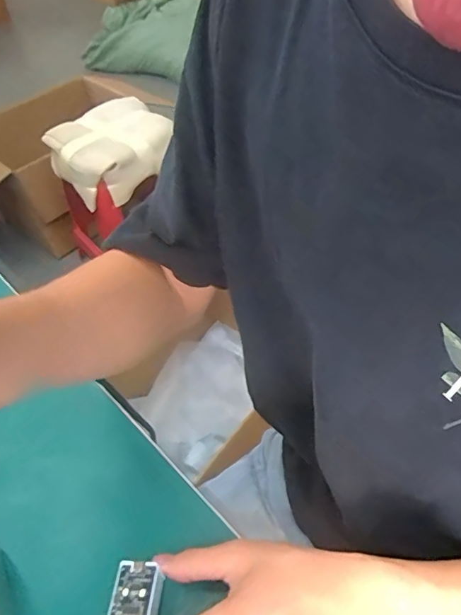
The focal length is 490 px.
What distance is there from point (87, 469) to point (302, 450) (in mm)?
186

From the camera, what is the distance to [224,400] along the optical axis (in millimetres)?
1227

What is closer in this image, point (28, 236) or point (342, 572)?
point (342, 572)

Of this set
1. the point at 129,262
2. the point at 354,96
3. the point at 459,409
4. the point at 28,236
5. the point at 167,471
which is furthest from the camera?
the point at 28,236

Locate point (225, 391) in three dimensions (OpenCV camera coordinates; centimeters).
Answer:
(-1.0, 20.8, 123.4)

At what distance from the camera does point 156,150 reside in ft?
4.340

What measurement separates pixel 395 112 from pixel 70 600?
0.386m

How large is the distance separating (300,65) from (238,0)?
0.059 m

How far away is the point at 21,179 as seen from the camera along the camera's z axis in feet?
4.829

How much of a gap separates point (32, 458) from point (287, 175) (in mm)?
296

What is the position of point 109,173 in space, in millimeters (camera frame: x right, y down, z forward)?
(-308, -344, 1256)

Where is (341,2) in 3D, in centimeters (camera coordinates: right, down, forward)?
(5.0, -13.8, 21.2)

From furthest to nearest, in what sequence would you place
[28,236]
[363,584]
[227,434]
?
[28,236]
[227,434]
[363,584]

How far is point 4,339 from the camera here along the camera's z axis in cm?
26.2

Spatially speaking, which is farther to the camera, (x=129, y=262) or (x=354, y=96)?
(x=129, y=262)

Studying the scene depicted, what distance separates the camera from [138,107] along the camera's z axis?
1.387 metres

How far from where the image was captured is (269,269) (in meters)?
0.340

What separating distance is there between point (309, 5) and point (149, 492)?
0.368 m

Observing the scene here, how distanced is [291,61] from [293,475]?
0.383 metres

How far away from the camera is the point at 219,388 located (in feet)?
4.033

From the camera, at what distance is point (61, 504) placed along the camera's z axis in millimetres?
398

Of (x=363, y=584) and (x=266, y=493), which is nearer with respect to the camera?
(x=363, y=584)

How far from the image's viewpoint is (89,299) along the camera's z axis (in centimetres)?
31.5
